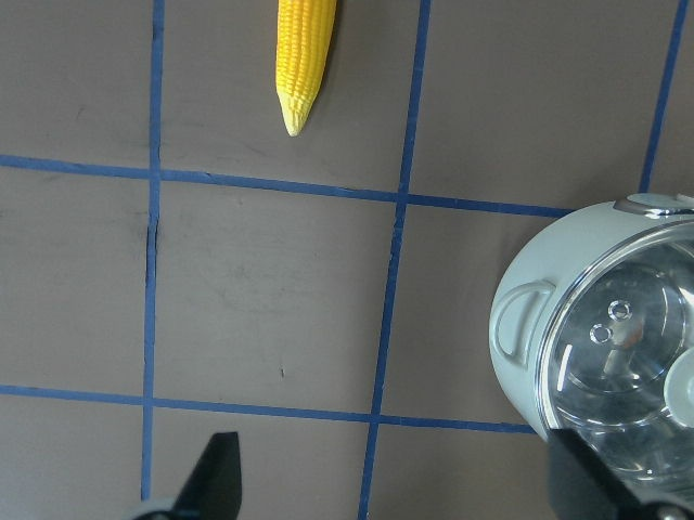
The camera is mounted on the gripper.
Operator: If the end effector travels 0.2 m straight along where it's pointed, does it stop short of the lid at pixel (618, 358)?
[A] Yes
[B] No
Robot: A
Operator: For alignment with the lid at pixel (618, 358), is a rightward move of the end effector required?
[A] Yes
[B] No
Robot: A
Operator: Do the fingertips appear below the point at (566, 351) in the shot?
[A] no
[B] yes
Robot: B
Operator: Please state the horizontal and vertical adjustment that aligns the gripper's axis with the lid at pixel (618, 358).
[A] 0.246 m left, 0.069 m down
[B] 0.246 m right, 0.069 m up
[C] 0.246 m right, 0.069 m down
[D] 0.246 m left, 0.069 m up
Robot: C
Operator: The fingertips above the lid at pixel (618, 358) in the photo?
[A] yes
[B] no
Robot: B
